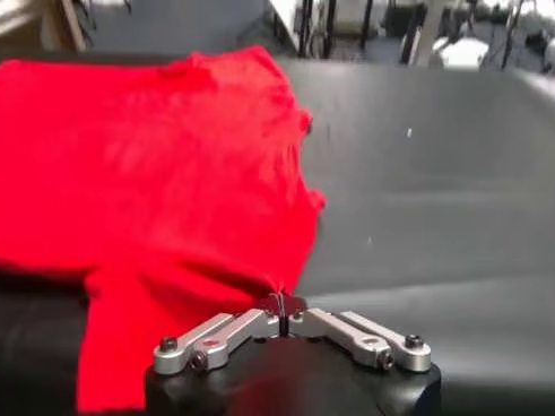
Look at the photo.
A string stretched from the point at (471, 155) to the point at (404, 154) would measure 7.2 cm.
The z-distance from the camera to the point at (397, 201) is 34.1 cm.
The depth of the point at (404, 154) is 39.6 cm.
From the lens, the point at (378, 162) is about 38.4 cm away.
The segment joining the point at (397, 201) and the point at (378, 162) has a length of 6.0 cm.
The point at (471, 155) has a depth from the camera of 40.0 cm.
